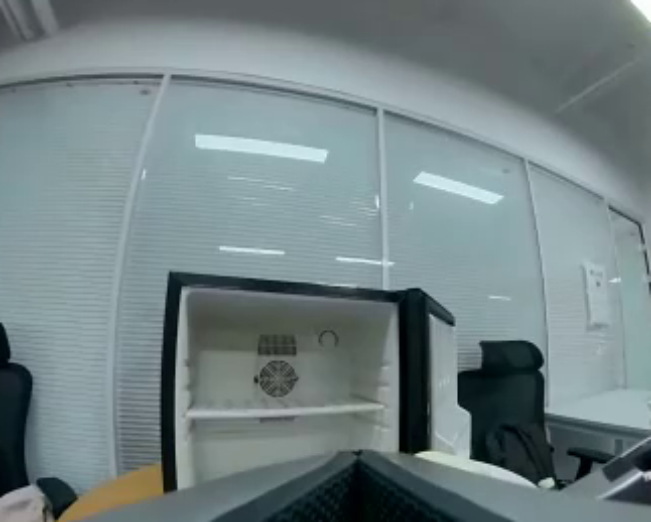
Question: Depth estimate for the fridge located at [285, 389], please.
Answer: The fridge located at [285, 389] lies at roughly 61.4 cm from the camera.

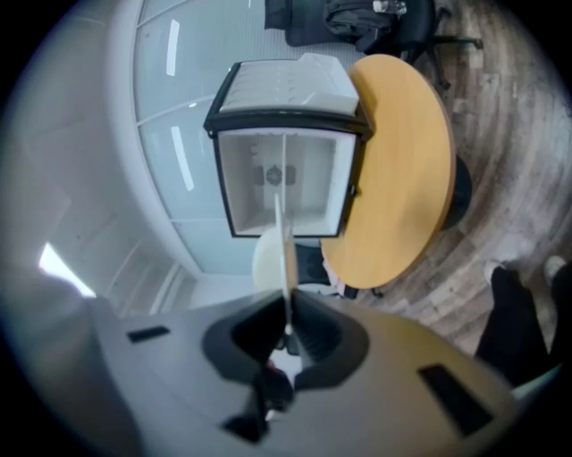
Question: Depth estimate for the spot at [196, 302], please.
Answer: The spot at [196, 302] lies at roughly 171.4 cm from the camera.

